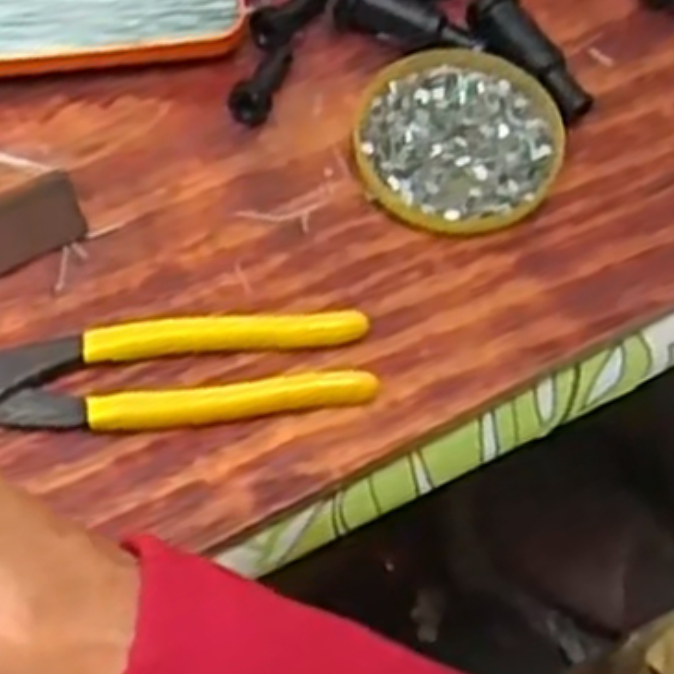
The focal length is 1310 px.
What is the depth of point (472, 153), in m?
0.534
